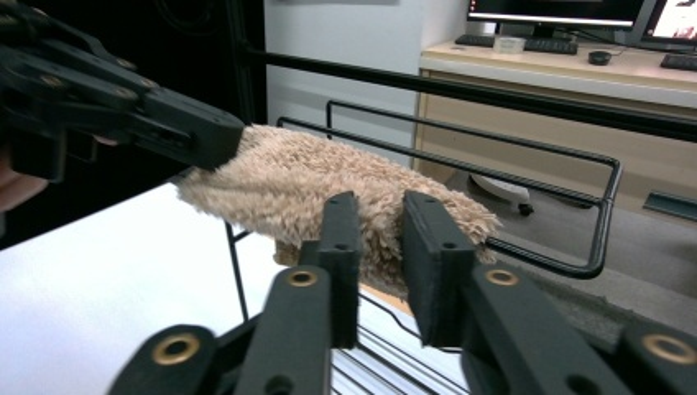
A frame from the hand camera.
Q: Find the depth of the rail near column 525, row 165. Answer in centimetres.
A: 131 cm
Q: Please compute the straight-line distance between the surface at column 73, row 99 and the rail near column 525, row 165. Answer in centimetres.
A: 140 cm
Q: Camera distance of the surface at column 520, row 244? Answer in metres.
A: 1.52 m
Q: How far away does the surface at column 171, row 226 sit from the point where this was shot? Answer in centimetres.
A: 58 cm
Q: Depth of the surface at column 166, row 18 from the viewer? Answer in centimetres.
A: 137 cm
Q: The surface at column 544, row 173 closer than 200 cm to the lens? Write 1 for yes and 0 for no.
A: 1
